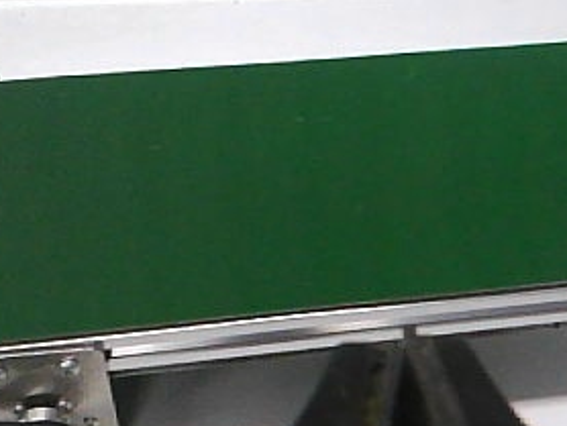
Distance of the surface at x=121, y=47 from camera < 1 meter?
yep

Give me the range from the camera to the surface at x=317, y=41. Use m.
0.593 meters

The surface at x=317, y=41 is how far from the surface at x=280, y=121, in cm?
17.0 centimeters

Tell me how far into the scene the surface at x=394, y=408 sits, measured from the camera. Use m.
0.103 meters

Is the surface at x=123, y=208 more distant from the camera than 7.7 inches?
yep

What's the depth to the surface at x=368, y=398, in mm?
103 millimeters

